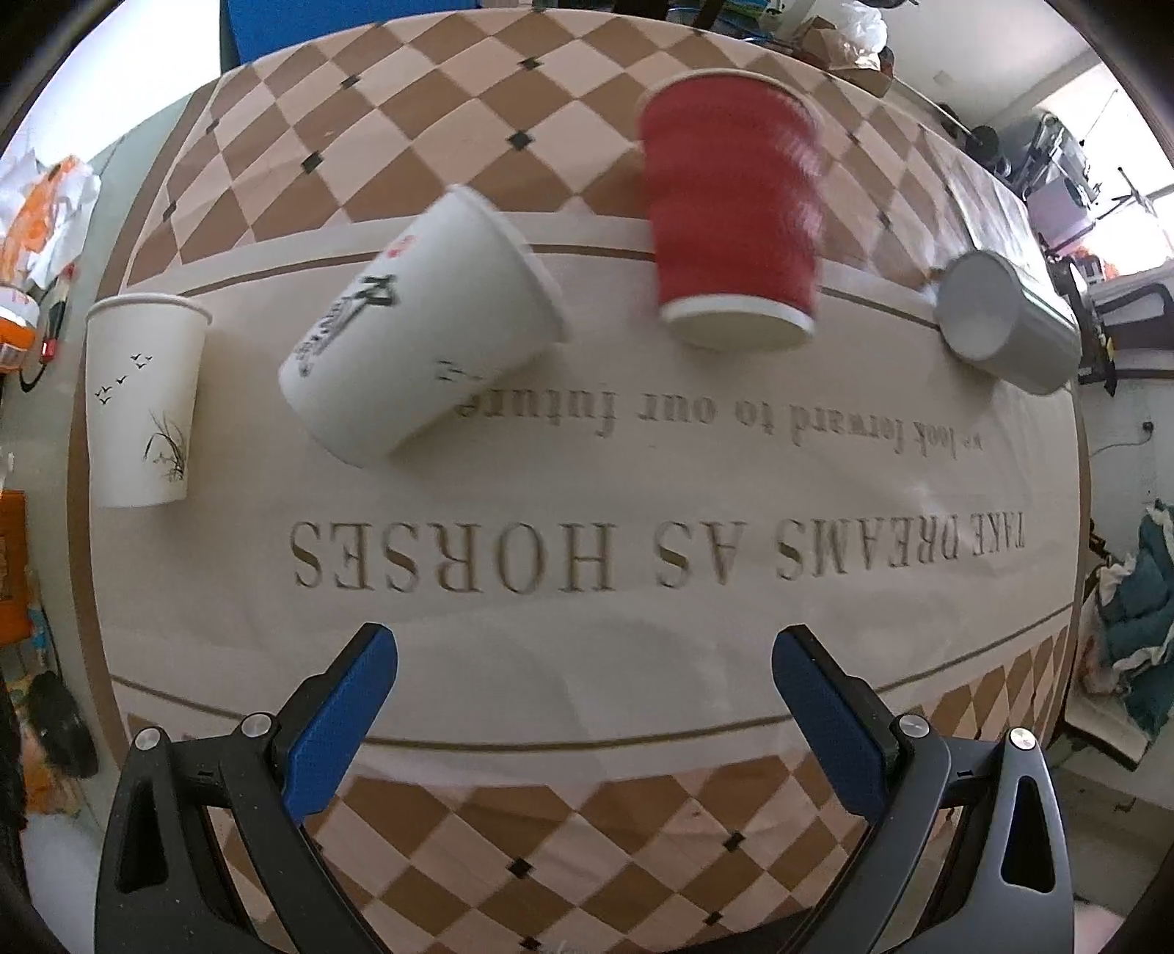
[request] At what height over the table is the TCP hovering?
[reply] The tool tip's height over the table is 5.9 centimetres.
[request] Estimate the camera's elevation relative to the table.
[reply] The camera is 18.8 centimetres above the table.
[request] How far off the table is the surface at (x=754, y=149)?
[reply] Relative to the table, the height of the surface at (x=754, y=149) is 7.4 centimetres.
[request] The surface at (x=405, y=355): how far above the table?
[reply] Relative to the table, the height of the surface at (x=405, y=355) is 5.7 centimetres.
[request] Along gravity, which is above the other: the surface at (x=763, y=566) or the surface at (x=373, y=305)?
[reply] Of the surface at (x=763, y=566) and the surface at (x=373, y=305), the surface at (x=373, y=305) is higher.
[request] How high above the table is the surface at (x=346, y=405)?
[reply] Relative to the table, the height of the surface at (x=346, y=405) is 5.2 centimetres.
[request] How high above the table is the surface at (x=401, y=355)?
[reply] The surface at (x=401, y=355) is 5.8 centimetres above the table.
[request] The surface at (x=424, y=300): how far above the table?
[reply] Relative to the table, the height of the surface at (x=424, y=300) is 6.4 centimetres.
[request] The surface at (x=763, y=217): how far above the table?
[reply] Relative to the table, the height of the surface at (x=763, y=217) is 6.7 centimetres.
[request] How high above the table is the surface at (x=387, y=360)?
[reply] Relative to the table, the height of the surface at (x=387, y=360) is 5.7 centimetres.
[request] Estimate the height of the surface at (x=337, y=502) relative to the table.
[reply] Measured up from the table, the surface at (x=337, y=502) is at 0.0 centimetres.
